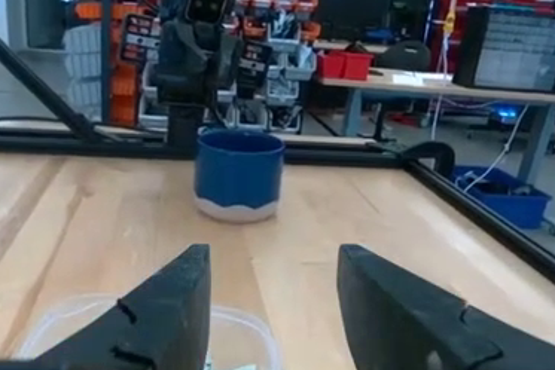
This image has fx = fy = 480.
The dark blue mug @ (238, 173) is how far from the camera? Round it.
52 cm
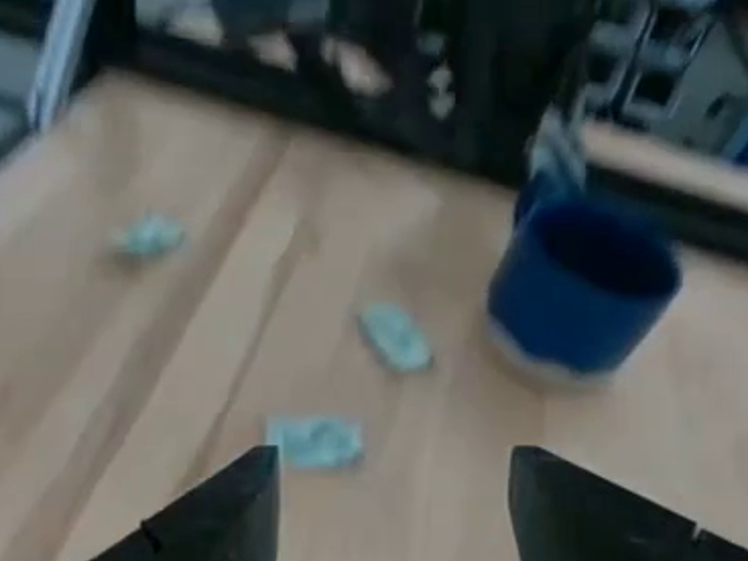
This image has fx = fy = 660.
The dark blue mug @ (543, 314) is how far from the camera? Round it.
40 cm
